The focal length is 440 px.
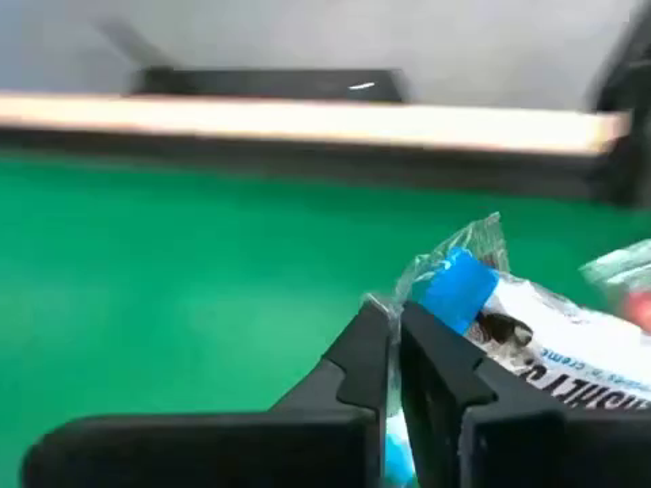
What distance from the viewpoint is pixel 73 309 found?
322 millimetres

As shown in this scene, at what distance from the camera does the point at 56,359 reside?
0.326 meters

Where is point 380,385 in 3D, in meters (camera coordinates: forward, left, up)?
(0.065, -0.008, -0.021)

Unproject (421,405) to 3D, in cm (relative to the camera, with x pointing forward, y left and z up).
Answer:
(7.9, -1.8, -3.0)

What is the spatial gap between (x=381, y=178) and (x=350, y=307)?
0.074 meters

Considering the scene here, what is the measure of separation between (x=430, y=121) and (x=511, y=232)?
71mm

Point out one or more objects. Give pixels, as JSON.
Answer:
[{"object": "blue-and-white candy packet", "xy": [549, 344]}]

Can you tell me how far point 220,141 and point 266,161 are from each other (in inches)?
1.20

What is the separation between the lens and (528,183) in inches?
8.28

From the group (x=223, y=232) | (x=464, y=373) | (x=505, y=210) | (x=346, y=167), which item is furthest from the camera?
(x=223, y=232)

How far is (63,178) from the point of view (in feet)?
1.087

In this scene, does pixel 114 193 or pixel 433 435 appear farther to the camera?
pixel 114 193

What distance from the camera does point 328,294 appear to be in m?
0.252

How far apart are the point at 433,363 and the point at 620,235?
178 mm

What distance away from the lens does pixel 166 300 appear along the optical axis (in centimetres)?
29.3

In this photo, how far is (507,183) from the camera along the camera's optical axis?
21.5cm

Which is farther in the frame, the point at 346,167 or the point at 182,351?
the point at 182,351

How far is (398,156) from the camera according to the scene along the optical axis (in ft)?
0.751
